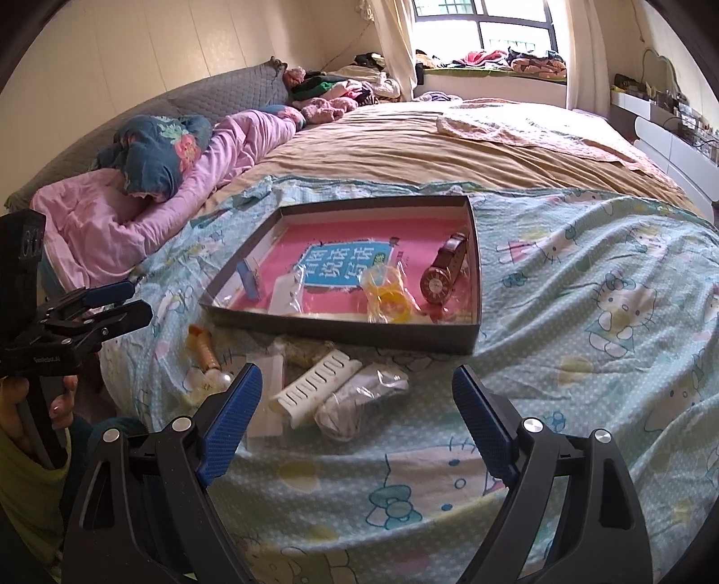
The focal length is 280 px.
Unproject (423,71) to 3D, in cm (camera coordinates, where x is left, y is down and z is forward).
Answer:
(-66.0, -221.0, 197.9)

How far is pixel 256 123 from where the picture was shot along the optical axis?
91.4cm

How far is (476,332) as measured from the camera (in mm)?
196

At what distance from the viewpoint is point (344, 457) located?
6.60 inches

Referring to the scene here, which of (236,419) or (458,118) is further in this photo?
(458,118)

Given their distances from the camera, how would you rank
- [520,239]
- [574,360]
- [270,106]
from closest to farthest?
1. [574,360]
2. [520,239]
3. [270,106]

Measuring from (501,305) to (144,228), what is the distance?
71.7 centimetres

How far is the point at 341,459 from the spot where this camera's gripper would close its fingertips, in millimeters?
86

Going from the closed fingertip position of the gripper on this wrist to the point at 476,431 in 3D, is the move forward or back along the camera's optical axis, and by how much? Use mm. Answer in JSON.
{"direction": "back", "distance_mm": 44}

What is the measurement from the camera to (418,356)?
226 millimetres

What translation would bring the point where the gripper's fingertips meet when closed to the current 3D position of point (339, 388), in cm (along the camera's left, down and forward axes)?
(1.4, 3.2, 6.8)

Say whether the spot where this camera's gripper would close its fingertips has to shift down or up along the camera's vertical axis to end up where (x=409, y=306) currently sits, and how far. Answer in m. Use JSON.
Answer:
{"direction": "up", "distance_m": 0.027}

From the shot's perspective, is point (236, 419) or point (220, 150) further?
point (220, 150)

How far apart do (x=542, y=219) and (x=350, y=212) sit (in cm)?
28.7

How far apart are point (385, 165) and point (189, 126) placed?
2.071 ft

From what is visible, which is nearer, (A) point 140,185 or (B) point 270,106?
(A) point 140,185

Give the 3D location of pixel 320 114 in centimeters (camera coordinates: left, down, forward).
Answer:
(20.5, -102.7, 131.0)

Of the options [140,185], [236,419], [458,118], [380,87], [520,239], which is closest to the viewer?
[236,419]

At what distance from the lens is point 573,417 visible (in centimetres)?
14.3

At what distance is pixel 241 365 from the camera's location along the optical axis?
0.257m

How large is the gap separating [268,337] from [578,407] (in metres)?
0.296

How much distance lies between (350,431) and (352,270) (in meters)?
0.196

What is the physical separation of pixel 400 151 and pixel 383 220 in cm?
36.4

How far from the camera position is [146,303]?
147 millimetres

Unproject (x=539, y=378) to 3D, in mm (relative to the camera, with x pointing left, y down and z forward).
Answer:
(-146, 66, 178)

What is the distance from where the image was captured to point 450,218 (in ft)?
1.186

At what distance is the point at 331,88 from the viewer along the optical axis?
1611 mm
